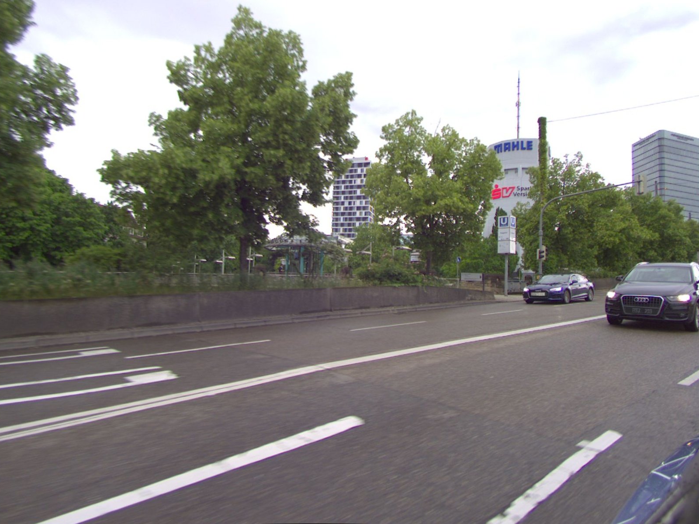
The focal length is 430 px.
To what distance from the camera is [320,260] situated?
17060 mm

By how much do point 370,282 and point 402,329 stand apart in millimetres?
7524

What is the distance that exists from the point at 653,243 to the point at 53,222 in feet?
250

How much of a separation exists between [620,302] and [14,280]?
14.6 meters

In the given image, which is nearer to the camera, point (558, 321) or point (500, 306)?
point (558, 321)

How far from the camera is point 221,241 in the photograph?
1593 cm

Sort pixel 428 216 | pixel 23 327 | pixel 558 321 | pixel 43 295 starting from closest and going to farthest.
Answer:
pixel 23 327, pixel 43 295, pixel 558 321, pixel 428 216

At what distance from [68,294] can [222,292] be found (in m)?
4.03

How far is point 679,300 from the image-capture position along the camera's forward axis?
10506 mm

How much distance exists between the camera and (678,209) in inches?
2068

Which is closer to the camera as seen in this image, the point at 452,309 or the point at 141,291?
the point at 141,291

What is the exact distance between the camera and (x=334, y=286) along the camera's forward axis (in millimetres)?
15771

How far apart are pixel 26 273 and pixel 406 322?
32.6ft

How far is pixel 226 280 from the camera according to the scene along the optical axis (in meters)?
13.5

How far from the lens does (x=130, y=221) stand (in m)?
13.0

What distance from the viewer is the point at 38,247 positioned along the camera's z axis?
187 ft

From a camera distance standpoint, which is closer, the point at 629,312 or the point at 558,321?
the point at 629,312

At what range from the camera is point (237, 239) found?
49.5 feet

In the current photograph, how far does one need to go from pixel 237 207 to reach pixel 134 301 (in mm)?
4260

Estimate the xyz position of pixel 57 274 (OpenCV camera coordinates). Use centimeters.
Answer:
(-734, 29, 1038)

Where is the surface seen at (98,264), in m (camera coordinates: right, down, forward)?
(-7.57, 0.07, 12.56)

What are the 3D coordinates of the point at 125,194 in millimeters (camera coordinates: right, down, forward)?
(-6461, -1857, 12008)

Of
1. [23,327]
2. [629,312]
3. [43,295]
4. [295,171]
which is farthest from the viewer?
[295,171]
